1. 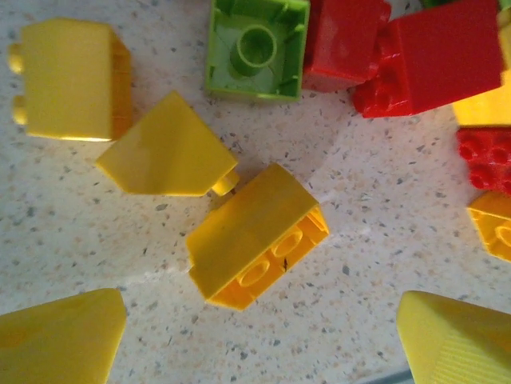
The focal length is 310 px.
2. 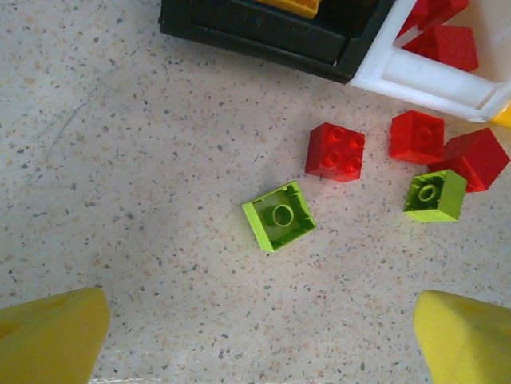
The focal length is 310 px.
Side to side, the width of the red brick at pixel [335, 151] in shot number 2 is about 3.5 cm.
